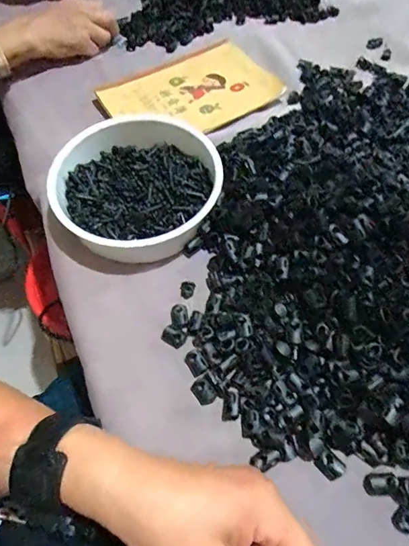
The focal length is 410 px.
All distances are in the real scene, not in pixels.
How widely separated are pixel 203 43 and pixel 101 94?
0.184 meters

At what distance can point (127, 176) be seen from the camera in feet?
1.352

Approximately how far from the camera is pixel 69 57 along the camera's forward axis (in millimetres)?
557

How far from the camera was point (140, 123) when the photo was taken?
0.419 metres

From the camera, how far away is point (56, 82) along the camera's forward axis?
1.831ft

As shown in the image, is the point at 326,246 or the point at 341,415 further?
the point at 326,246

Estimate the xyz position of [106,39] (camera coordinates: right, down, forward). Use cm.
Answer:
(-13.7, -32.5, 56.6)

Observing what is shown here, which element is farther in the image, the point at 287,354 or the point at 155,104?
the point at 155,104

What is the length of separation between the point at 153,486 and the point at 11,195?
608mm

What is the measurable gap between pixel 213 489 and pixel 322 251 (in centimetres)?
20.2

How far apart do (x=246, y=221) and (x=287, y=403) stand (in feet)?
0.538

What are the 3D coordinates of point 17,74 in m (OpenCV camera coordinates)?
(-0.246, -0.262, 0.536)

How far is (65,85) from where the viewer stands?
0.561 meters

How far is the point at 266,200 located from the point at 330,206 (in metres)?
0.058

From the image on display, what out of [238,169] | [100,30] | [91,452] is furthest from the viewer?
[100,30]

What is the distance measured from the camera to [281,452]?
299 mm

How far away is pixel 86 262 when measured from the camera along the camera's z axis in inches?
15.21

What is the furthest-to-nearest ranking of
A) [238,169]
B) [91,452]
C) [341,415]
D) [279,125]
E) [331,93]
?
[331,93], [279,125], [238,169], [341,415], [91,452]

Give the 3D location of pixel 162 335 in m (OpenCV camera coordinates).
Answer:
(-0.036, 0.054, 0.351)

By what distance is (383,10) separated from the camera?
0.627 metres

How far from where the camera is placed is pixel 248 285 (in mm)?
360

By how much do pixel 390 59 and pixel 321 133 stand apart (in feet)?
0.787

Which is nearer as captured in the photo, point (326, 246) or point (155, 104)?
point (326, 246)
